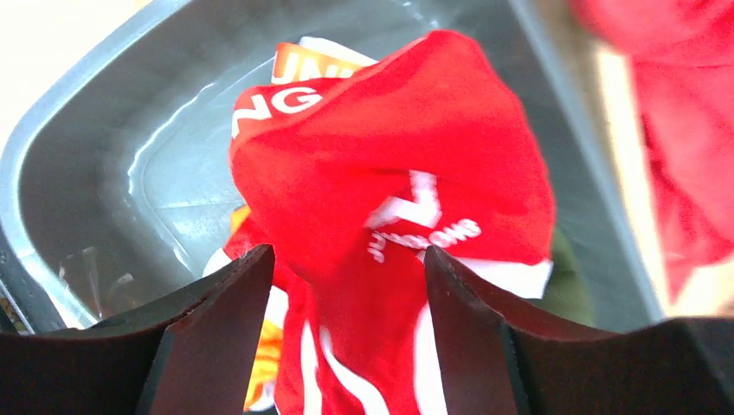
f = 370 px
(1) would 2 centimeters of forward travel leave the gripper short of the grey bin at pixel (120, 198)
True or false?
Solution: True.
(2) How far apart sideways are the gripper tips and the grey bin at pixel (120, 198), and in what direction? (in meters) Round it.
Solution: left 0.13
